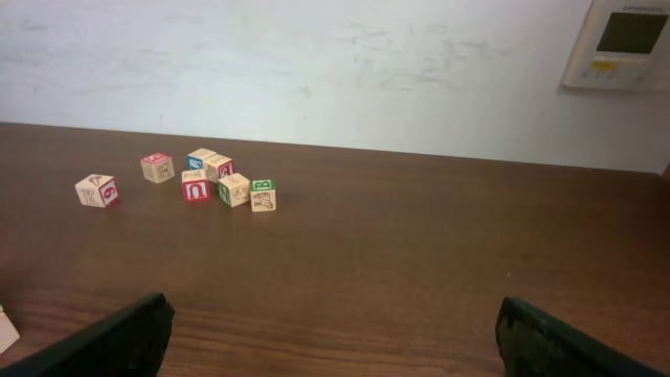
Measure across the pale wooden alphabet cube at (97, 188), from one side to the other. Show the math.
Actual span ≈ 4.1 cm
Edges: (97, 174), (97, 206)
Span in the image = 206 - 174 = 32 px
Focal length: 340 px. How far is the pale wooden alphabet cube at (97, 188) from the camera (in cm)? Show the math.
Depth = focal length · actual span / span in the image = 340 · 4.1 / 32 = 43.6 cm
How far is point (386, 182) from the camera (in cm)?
52.2
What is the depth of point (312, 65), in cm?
56.0
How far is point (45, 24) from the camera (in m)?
0.553
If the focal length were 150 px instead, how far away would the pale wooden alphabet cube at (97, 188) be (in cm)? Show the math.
Depth = focal length · actual span / span in the image = 150 · 4.1 / 32 = 19.2 cm
